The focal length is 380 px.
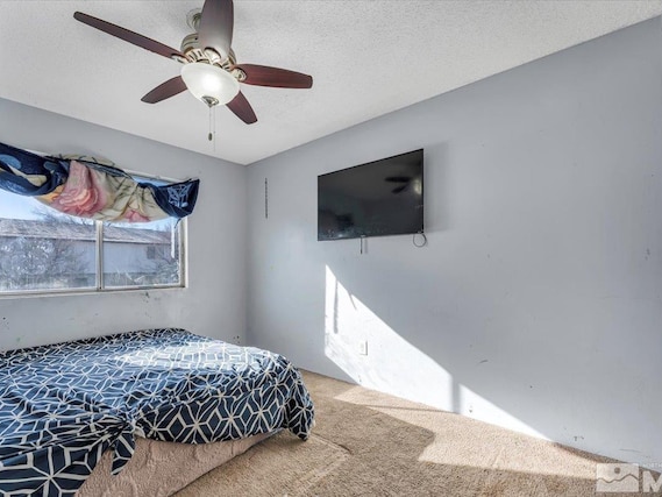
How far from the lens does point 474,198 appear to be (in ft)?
8.05

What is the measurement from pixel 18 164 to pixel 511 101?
10.7 feet

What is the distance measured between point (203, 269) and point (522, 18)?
129 inches

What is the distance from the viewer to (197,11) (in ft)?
6.03

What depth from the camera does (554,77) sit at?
2143 millimetres

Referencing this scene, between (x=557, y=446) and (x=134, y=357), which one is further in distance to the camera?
(x=134, y=357)

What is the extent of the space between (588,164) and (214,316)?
3394 millimetres

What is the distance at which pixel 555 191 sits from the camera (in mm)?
2129

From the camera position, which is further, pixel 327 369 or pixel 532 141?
pixel 327 369

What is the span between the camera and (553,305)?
83.9 inches

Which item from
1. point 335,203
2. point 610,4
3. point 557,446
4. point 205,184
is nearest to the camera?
point 610,4

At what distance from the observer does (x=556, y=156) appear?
2.13 m

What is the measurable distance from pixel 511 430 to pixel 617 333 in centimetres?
85

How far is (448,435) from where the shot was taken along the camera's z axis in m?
2.26

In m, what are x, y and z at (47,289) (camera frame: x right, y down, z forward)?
(-2.11, 0.30, 2.88)

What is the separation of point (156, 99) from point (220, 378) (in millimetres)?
1611

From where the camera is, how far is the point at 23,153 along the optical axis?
8.72ft

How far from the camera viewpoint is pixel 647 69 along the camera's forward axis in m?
1.86

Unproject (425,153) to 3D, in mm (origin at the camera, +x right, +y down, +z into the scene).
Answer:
(683, -689, 2690)

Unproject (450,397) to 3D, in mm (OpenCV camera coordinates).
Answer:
(824, 1021, 2550)

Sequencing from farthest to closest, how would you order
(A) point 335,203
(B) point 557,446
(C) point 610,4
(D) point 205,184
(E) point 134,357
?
(D) point 205,184
(A) point 335,203
(E) point 134,357
(B) point 557,446
(C) point 610,4

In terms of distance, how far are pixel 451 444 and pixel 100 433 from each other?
1.80 metres

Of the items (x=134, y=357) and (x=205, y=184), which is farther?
(x=205, y=184)
